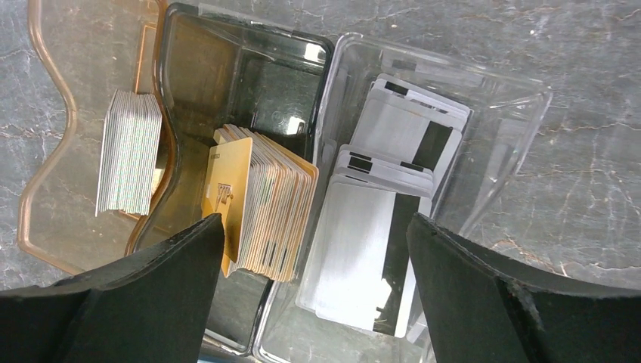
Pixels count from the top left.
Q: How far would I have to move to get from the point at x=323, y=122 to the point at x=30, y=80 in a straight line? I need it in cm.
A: 26.4 cm
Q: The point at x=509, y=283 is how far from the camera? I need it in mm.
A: 72 mm
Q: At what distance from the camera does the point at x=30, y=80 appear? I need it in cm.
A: 25.6 cm
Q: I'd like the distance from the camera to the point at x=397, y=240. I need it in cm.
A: 17.8 cm
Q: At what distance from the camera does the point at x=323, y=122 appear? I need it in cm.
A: 13.9 cm
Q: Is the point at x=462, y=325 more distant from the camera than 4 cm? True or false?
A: true
